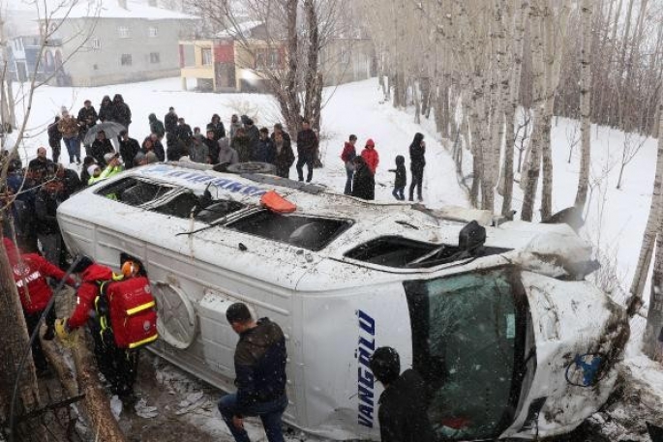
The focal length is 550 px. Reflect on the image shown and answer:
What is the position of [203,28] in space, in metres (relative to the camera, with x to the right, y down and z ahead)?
(-9.42, -14.20, 40.72)

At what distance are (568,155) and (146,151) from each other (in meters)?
16.9

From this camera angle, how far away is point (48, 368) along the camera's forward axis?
5207 millimetres

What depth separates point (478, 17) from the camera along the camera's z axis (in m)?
16.0

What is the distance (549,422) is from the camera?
3.88 m

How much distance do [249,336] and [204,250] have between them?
3.83ft

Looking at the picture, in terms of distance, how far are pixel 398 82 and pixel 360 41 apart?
11275mm

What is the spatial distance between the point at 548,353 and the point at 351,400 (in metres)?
1.36

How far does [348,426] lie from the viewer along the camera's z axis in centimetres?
397

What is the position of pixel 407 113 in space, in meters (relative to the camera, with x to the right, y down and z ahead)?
(4.16, -5.84, 30.05)

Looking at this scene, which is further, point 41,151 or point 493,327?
point 41,151

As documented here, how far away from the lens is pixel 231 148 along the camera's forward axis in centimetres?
1023

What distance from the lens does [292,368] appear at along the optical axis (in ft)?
13.0

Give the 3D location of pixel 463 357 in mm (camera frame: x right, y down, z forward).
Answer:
(901, 934, 3781)

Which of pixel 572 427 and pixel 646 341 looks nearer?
pixel 572 427

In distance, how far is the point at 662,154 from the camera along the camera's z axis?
6.87 m

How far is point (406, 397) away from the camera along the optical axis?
9.68 ft

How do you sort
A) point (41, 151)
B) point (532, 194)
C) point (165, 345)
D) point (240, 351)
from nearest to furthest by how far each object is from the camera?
1. point (240, 351)
2. point (165, 345)
3. point (41, 151)
4. point (532, 194)

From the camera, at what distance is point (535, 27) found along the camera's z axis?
10.5 meters

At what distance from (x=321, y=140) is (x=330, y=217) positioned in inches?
519

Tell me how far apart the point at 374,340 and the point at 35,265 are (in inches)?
124

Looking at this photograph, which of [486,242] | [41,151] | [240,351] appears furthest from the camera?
[41,151]

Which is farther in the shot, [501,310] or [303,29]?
[303,29]
